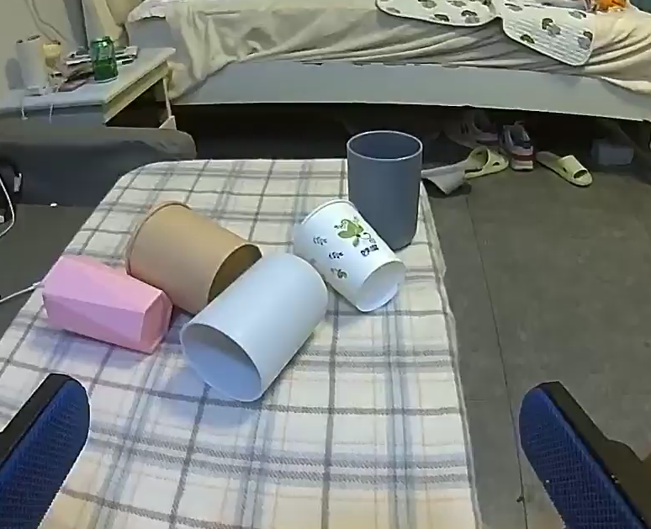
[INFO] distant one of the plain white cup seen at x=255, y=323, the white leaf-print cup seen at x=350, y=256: the white leaf-print cup
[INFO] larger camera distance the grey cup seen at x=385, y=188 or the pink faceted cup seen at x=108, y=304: the grey cup
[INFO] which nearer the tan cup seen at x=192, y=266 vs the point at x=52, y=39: the tan cup seen at x=192, y=266
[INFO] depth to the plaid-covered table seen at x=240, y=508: 29.2 cm
